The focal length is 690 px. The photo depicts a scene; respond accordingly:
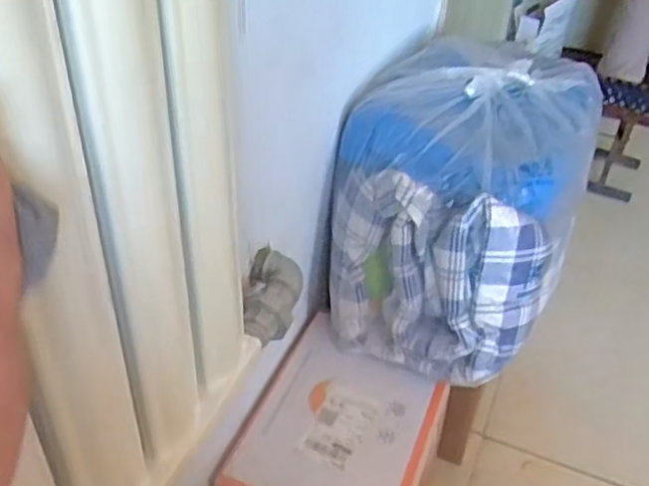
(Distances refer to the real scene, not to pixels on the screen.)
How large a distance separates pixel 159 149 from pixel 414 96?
1.660ft

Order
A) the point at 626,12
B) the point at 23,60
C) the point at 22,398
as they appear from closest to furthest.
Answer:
the point at 22,398 → the point at 23,60 → the point at 626,12

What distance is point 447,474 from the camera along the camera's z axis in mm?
1198

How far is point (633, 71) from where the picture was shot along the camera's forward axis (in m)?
1.72

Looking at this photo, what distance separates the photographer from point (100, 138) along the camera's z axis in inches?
15.60

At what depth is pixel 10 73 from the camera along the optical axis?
31.7 centimetres

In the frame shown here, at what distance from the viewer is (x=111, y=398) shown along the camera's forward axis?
49.9 centimetres

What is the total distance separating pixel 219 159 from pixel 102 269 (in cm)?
14.0

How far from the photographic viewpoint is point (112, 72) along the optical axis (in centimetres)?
38.6

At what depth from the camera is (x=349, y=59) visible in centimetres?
87.6

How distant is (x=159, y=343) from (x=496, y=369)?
51.7 cm

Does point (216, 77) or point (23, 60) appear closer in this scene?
point (23, 60)

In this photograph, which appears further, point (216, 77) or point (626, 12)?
point (626, 12)

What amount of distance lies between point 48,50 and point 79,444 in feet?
0.89

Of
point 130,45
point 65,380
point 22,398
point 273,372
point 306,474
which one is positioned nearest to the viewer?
point 22,398

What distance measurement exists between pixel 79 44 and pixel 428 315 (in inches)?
24.82

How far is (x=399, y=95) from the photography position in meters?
0.90

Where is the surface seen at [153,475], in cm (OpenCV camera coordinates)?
(-14.5, 19.8, 58.5)

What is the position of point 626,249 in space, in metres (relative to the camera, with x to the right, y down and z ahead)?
(0.735, 0.016, 1.672)

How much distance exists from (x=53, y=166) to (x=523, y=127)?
26.84 inches

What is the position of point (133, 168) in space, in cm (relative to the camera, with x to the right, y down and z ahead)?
(-12.0, -4.7, 43.2)

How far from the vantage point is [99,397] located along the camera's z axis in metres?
0.48
